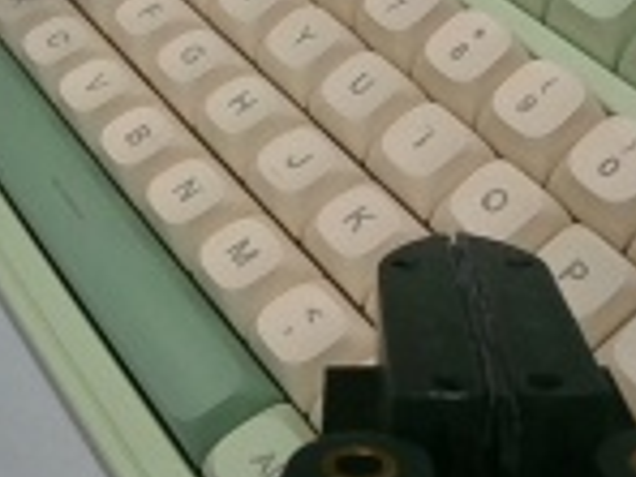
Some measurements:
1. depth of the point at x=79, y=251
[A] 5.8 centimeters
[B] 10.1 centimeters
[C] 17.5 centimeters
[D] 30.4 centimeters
[C]
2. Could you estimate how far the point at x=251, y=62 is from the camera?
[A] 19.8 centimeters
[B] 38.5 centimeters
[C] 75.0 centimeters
[A]
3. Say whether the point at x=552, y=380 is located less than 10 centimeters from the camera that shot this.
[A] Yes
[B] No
[A]
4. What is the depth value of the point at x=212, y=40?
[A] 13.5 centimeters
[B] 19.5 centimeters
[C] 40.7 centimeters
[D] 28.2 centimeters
[B]
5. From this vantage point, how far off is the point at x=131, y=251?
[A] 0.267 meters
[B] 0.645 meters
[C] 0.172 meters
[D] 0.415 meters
[C]
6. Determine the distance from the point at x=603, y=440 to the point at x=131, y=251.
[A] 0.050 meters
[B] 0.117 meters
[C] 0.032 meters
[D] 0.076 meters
[B]
